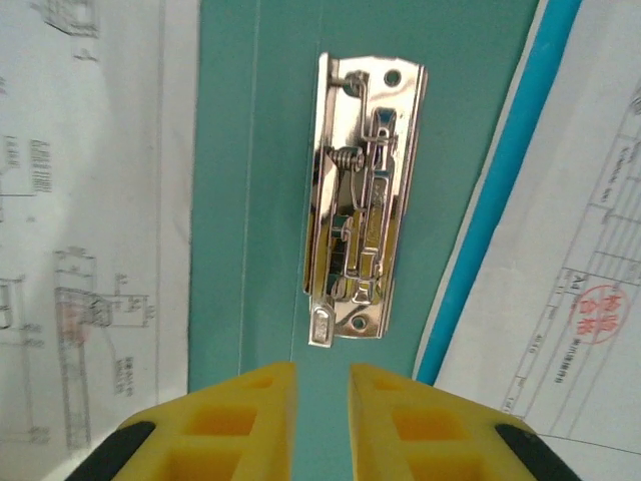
* **point x=566, y=389/point x=354, y=138 farther from lens:** point x=566, y=389
* **dist point x=79, y=90 to point x=274, y=234 (metres):** 0.080
* **Euclidean point x=354, y=138–point x=319, y=82 (metres):** 0.021
* **camera-to-point x=359, y=316 distance (metres):** 0.148
